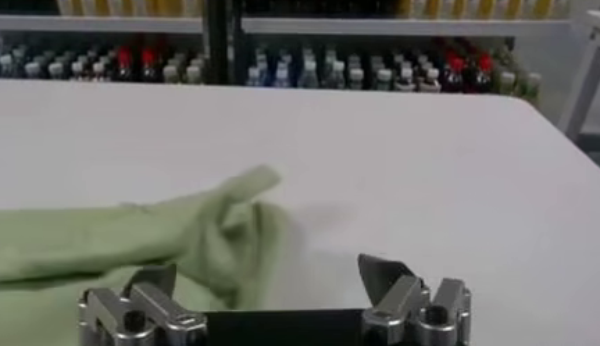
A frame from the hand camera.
further back: point 331,40 or point 353,159: point 331,40
shallower of point 470,179 and point 503,345: point 503,345
camera-to-point 374,110 distance (cm): 59
